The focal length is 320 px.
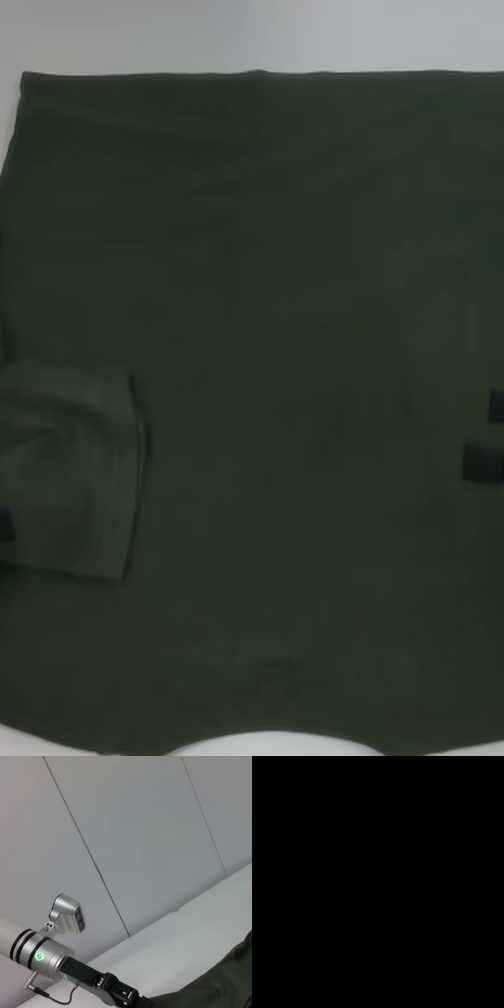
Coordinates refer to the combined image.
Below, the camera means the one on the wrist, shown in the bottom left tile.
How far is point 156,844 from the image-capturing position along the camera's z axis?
3.172 ft

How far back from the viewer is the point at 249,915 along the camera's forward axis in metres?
0.697

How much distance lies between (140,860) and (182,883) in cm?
16.7

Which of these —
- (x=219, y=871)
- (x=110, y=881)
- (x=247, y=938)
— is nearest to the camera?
(x=247, y=938)

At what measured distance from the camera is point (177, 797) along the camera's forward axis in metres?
0.973

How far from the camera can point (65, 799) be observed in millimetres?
865

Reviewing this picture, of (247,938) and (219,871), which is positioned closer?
(247,938)

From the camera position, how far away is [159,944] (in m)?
0.784

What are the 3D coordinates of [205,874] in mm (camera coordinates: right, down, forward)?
(262, -25, 1036)

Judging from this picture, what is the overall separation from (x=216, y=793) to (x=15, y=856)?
642 millimetres

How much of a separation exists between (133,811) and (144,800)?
0.162 feet

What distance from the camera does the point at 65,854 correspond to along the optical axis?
87.9cm

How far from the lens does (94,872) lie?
911 mm

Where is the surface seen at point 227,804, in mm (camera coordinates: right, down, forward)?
(334, -256, 1035)

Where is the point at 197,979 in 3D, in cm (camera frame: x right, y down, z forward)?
(11.9, 16.4, 53.0)

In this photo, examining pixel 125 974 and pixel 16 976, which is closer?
pixel 125 974

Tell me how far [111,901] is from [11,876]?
0.279 m

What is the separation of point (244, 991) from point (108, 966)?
16.26 inches

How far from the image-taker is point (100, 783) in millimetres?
891

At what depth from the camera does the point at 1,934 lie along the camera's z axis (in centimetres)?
51.4

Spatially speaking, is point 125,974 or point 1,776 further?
point 1,776

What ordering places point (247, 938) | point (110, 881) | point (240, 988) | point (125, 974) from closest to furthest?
point (240, 988) < point (247, 938) < point (125, 974) < point (110, 881)

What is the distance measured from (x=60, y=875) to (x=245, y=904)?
48.8 centimetres
